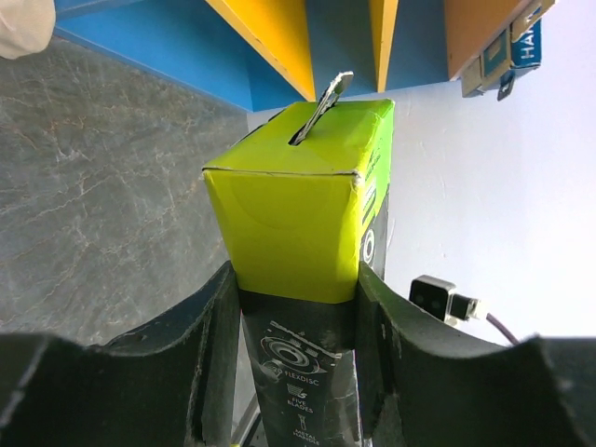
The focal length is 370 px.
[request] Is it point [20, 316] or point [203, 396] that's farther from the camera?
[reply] point [20, 316]
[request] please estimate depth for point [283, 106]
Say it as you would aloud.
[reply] seventy-four centimetres
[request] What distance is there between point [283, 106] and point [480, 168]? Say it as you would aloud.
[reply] forty-one centimetres
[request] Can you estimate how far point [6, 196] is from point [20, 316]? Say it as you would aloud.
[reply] eight centimetres
